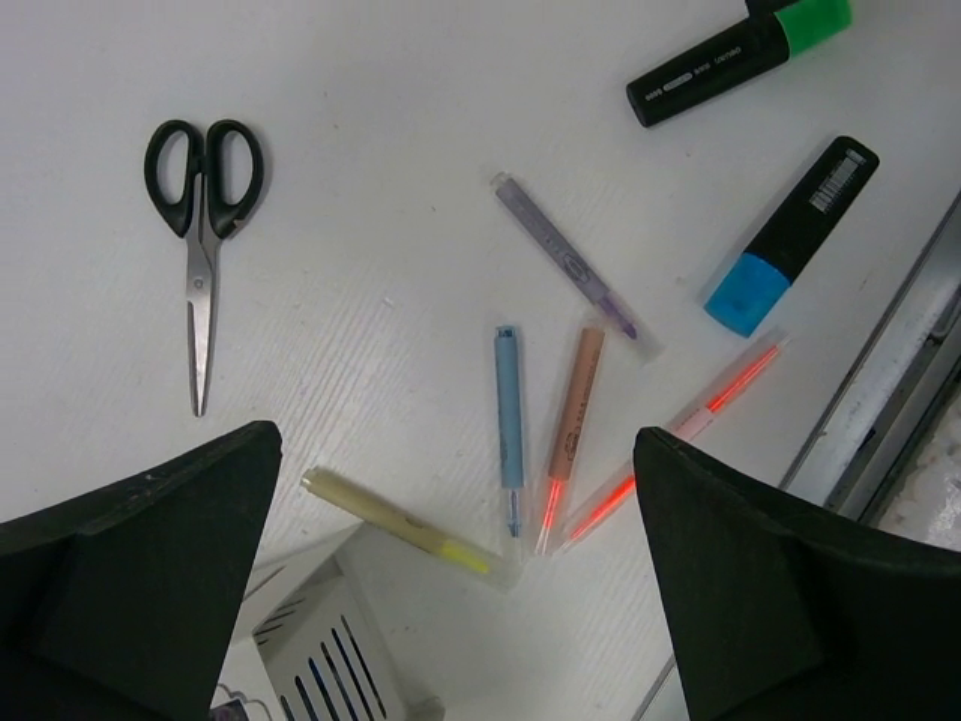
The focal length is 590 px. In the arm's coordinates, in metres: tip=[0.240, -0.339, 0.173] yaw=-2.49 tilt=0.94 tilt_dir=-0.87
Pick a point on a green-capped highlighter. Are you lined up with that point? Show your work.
Green-capped highlighter: at (778, 29)
Where the gripper would land, going straight down: (484, 420)
Gap right in the picture ≈ 0.139 m
Gap up in the picture ≈ 0.183 m
Picture right, in the arm's axes = (cos(yaw), sin(yaw)) = (cos(-2.49), sin(-2.49)) = (-0.795, -0.606)
Picture up, in the arm's axes = (-sin(yaw), cos(yaw)) = (0.606, -0.795)
Move = gap right * picture right + gap up * picture up = 0.139 * (-0.795, -0.606) + 0.183 * (0.606, -0.795) = (0.000, -0.230) m
New position = tip + move = (0.240, -0.339) + (0.000, -0.230) = (0.240, -0.569) m
Length of the move = sqrt(0.000^2 + (-0.230)^2) = 0.230 m
Lined up (within 0.02 m)? 0.230 >= 0.02, so no
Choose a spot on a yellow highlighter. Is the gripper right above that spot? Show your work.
Yellow highlighter: at (322, 481)
Where the gripper would land, going straight down: (484, 420)
Gap right in the picture ≈ -0.083 m
Gap up in the picture ≈ -0.031 m
Picture right, in the arm's axes = (cos(yaw), sin(yaw)) = (cos(-2.49), sin(-2.49)) = (-0.795, -0.606)
Picture up, in the arm's axes = (-sin(yaw), cos(yaw)) = (0.606, -0.795)
Move = gap right * picture right + gap up * picture up = -0.083 * (-0.795, -0.606) + (-0.031) * (0.606, -0.795) = (0.047, 0.075) m
New position = tip + move = (0.240, -0.339) + (0.047, 0.075) = (0.287, -0.264) m
Length of the move = sqrt(0.047^2 + 0.075^2) = 0.089 m
Lined up (within 0.02 m)? 0.089 >= 0.02, so no
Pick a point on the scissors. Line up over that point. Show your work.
Scissors: at (201, 229)
Where the gripper would land, going straight down: (484, 420)
Gap right in the picture ≈ -0.150 m
Gap up in the picture ≈ 0.100 m
Picture right, in the arm's axes = (cos(yaw), sin(yaw)) = (cos(-2.49), sin(-2.49)) = (-0.795, -0.606)
Picture up, in the arm's axes = (-sin(yaw), cos(yaw)) = (0.606, -0.795)
Move = gap right * picture right + gap up * picture up = -0.150 * (-0.795, -0.606) + 0.100 * (0.606, -0.795) = (0.180, 0.011) m
New position = tip + move = (0.240, -0.339) + (0.180, 0.011) = (0.420, -0.328) m
Length of the move = sqrt(0.180^2 + 0.011^2) = 0.180 m
Lined up to begin with (within 0.02 m)? 0.180 >= 0.02, so no
